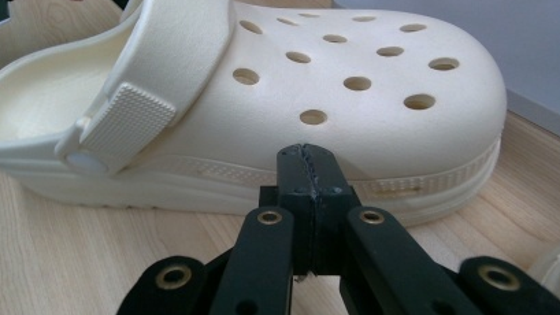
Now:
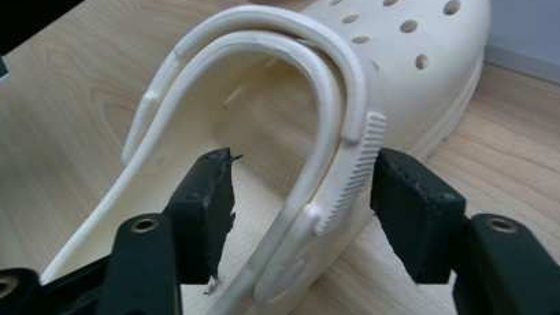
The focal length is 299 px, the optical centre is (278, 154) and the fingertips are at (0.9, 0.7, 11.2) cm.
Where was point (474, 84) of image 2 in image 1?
[406, 97]
